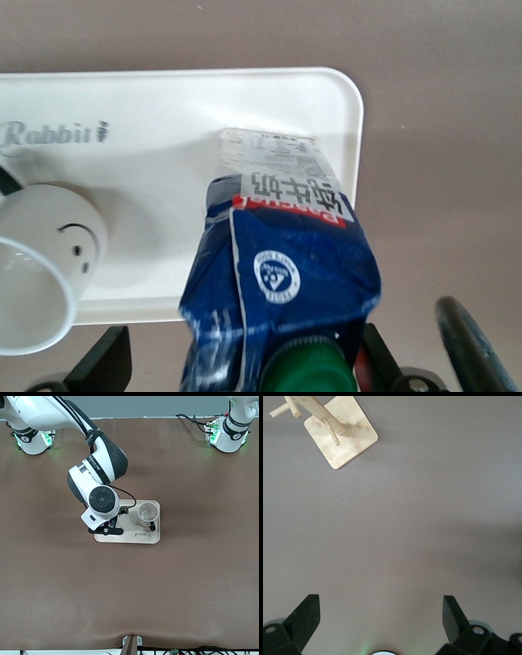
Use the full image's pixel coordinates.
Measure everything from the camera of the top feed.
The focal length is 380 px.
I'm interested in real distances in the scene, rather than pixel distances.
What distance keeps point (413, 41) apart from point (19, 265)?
13.52 inches

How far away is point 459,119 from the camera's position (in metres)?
0.30

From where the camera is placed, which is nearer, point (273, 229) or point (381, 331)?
point (273, 229)

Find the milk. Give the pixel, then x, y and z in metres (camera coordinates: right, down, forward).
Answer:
(281,287), at (0.007, 0.031, 0.128)

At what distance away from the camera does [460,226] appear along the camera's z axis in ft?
1.12

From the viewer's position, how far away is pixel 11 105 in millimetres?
275

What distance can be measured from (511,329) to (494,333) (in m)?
0.02

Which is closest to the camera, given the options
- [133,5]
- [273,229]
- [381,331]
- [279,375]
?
[279,375]

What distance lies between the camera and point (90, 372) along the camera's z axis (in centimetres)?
11.6

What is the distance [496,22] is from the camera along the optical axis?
26.9cm

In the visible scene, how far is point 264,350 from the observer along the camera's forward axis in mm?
120

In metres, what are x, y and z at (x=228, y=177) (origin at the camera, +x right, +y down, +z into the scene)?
(-0.017, -0.009, 0.198)

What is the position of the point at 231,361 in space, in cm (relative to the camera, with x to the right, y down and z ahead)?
(-0.9, 5.2, 11.9)

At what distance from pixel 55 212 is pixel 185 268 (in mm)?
120

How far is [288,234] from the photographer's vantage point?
14.3 cm

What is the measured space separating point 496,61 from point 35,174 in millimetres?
364

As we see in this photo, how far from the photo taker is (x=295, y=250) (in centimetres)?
13.8

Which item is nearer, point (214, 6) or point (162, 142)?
point (214, 6)
